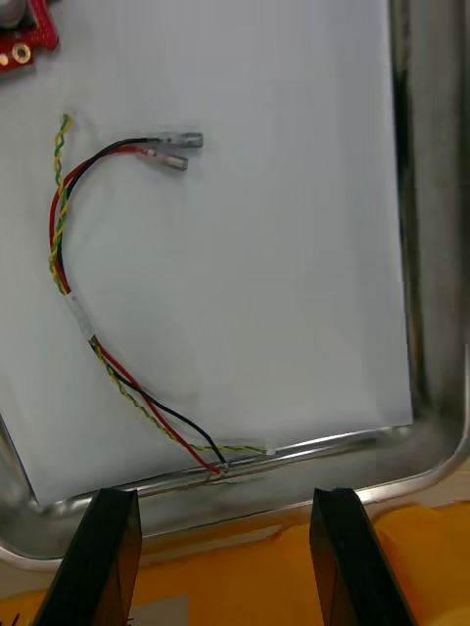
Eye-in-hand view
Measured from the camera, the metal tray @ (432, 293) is 182 mm away.
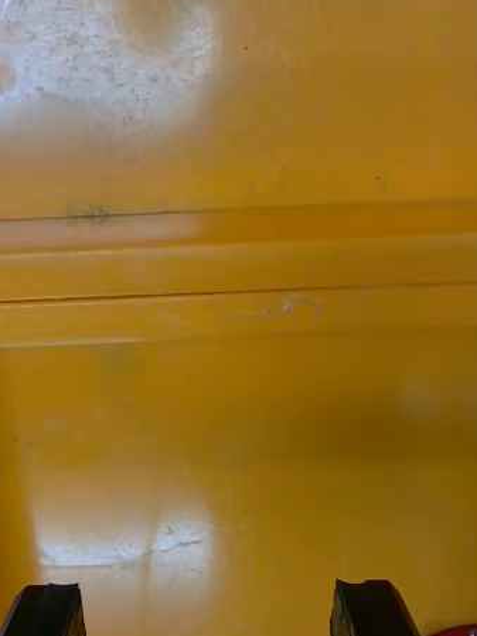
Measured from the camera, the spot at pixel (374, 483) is 265 mm away.
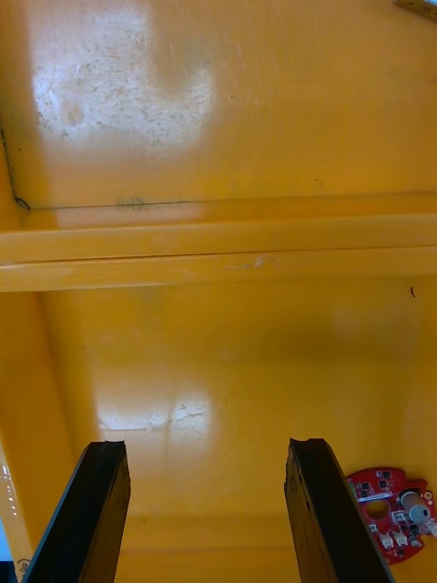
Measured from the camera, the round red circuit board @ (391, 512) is 292 mm away.
